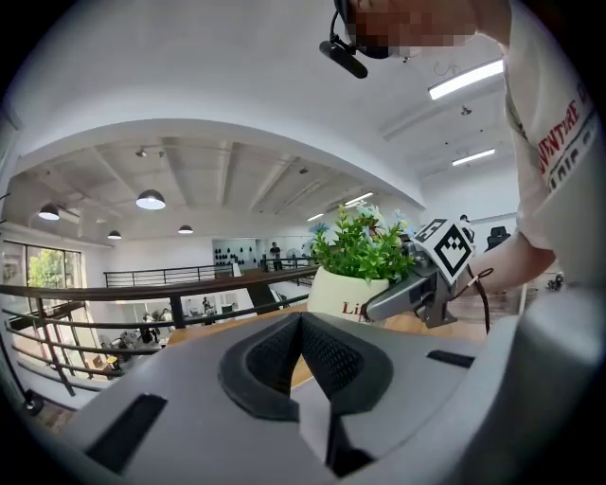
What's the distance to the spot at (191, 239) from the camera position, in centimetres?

It's roughly 493.9 centimetres from the lens.

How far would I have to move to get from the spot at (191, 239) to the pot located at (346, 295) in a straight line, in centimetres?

Straight line: 654.0 centimetres.

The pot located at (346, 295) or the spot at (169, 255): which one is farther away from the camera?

The spot at (169, 255) is further.

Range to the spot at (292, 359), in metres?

About 0.091 metres from the camera.

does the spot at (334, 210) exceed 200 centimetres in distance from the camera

yes

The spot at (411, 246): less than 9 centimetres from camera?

no

